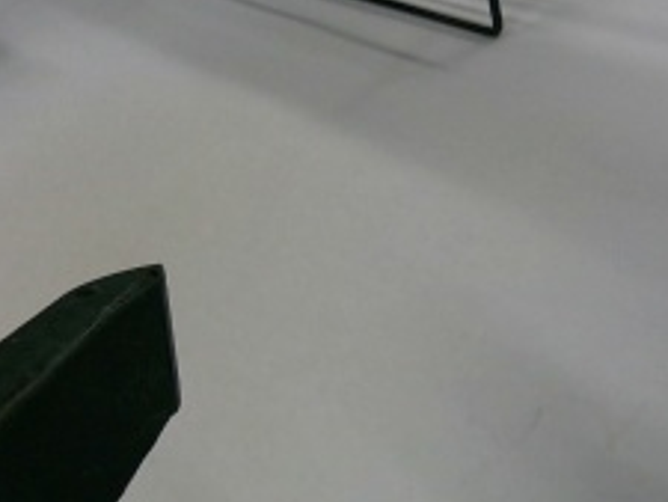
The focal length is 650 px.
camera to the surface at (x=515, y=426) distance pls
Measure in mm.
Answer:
158
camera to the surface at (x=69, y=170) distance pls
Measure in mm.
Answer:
298
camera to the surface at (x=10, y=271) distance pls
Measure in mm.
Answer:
266
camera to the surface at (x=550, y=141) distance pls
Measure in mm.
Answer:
215
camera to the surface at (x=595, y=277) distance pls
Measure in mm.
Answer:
176
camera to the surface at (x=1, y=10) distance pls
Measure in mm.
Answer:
445
